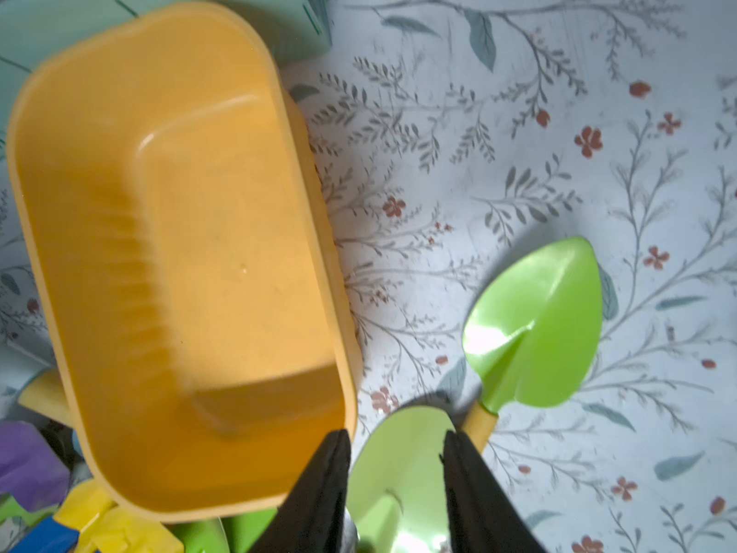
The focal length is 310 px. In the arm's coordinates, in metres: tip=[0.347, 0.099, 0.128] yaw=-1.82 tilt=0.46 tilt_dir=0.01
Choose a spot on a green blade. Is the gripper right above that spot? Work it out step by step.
Green blade: pixel (530, 337)
Going straight down, the gripper lands at: (423, 345)
Offset right in the image ≈ 0.070 m
Offset up in the image ≈ 0.010 m
Image right, in the arm's axes = (cos(yaw), sin(yaw)) = (cos(-1.82), sin(-1.82)) = (-0.247, -0.969)
Image up, in the arm's axes = (-sin(yaw), cos(yaw)) = (0.969, -0.247)
Move = offset right × image right + offset up × image up = 0.070 × (-0.247, -0.969) + 0.010 × (0.969, -0.247) = (-0.008, -0.070) m
Target = tip + move = (0.347, 0.099) + (-0.008, -0.070) = (0.339, 0.029) m
Length of the move = √((-0.008)² + (-0.070)²) = 0.070 m
Lined up (within 0.02 m)? 0.070 ≥ 0.02, so no
